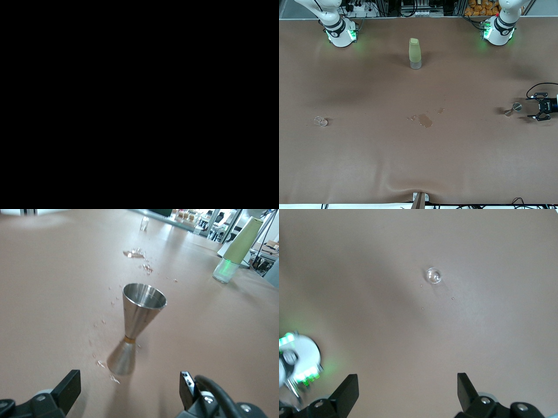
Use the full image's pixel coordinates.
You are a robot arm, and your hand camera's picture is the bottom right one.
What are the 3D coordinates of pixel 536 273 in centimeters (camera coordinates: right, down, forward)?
(38.7, -13.6, 55.2)

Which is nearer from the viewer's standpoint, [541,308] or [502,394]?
[541,308]

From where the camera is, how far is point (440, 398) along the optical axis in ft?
2.140

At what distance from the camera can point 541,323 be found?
22.58 inches

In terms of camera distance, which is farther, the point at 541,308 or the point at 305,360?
the point at 305,360

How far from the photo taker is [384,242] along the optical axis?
1.934ft

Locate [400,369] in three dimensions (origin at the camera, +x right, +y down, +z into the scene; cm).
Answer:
(-7.5, 21.2, 65.2)

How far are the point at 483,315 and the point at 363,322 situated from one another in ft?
1.439

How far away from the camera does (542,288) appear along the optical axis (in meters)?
0.557

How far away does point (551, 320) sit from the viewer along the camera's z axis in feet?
1.866

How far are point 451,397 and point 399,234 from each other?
631mm

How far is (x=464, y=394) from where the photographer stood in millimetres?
128

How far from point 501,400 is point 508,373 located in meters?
0.111

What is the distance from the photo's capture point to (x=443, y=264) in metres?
0.579

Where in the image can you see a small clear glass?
(433, 275)

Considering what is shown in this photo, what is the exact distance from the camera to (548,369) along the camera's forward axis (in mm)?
592

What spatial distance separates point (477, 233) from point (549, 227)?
0.724 feet
